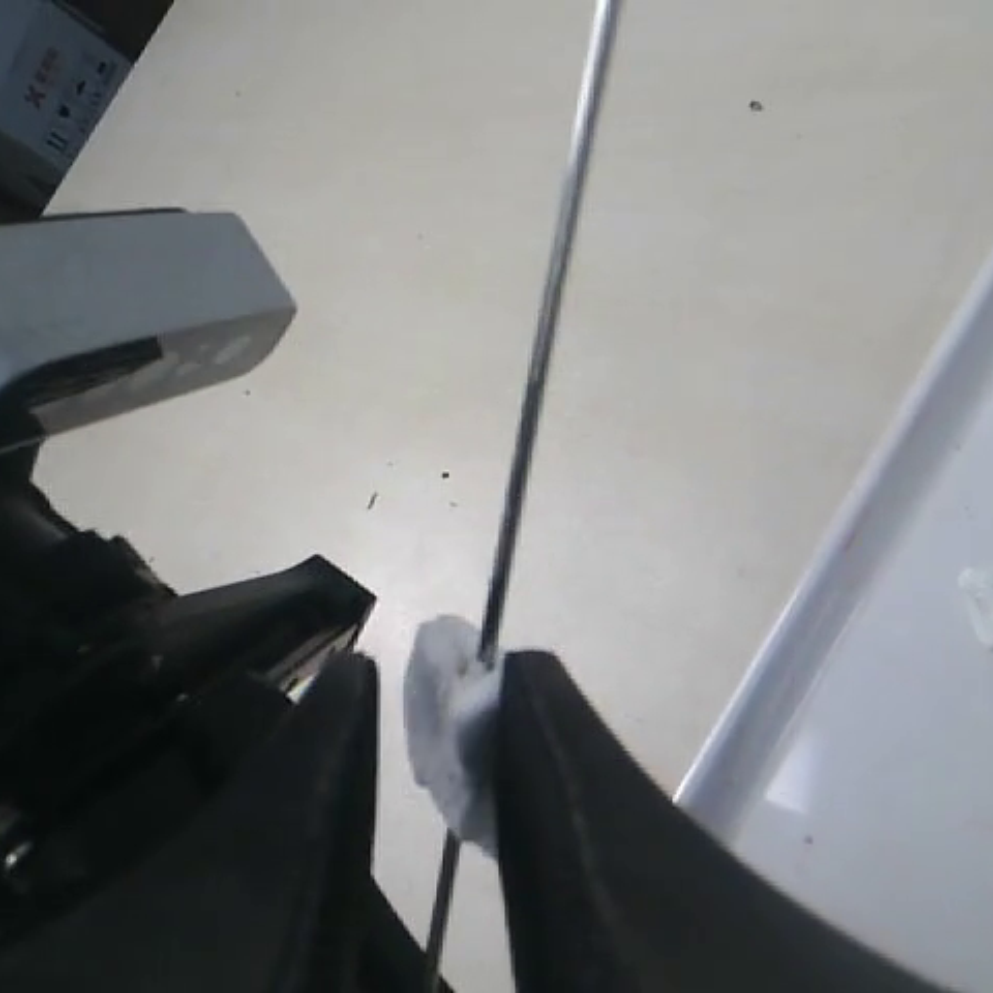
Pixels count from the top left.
fingertips—the tray at (948, 787) distance (centimetres)? Answer in JSON.
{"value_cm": 22.4}
